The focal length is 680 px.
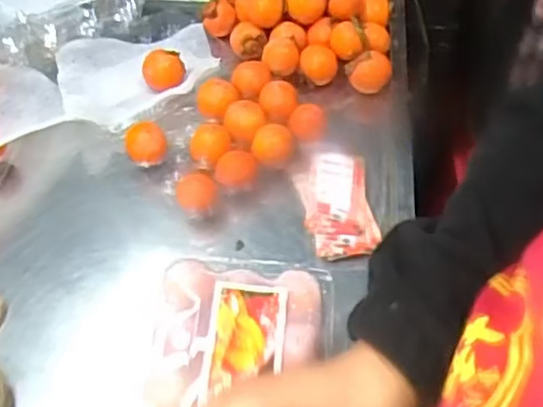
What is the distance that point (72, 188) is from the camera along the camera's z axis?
2.276 feet

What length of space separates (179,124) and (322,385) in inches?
17.52

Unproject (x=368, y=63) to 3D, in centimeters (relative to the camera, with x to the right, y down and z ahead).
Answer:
(10.7, -15.4, 75.0)

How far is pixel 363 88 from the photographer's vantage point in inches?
30.23

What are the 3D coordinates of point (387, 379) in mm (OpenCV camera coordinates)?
(63, 96, 368)

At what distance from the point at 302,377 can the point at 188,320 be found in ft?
0.55

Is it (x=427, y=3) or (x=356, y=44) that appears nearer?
(x=356, y=44)

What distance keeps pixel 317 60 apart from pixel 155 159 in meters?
0.21

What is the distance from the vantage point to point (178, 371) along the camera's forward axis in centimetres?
51.8

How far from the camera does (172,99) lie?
0.74 m

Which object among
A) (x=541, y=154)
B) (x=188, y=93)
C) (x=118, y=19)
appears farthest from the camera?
(x=118, y=19)

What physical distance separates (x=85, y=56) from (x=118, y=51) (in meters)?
0.05

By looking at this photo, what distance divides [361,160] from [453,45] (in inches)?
12.91

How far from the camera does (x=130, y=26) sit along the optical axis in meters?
0.83

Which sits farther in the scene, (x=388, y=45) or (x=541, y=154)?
(x=388, y=45)

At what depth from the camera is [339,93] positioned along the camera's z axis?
77.8 centimetres

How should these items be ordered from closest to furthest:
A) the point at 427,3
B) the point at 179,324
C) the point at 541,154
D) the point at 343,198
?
the point at 541,154 < the point at 179,324 < the point at 343,198 < the point at 427,3

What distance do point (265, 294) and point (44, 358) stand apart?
0.25m

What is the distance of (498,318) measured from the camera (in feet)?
1.05

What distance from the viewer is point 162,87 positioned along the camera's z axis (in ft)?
2.52

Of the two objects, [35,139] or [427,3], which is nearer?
[35,139]

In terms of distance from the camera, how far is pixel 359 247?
0.61 metres

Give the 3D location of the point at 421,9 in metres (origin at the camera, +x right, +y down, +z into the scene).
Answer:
(0.204, -0.264, 0.922)
